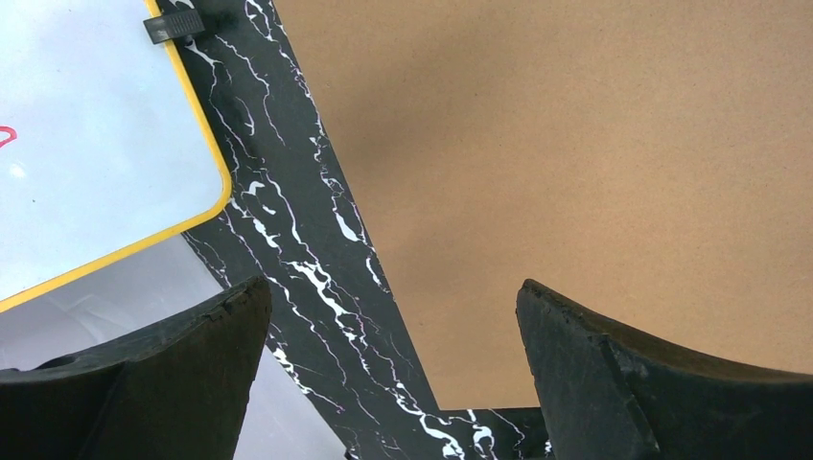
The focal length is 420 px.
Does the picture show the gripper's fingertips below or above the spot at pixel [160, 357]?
above
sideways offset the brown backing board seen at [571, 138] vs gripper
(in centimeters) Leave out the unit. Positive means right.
10.5
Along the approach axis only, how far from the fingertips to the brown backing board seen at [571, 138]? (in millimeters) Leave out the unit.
119
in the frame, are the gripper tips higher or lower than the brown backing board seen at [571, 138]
lower
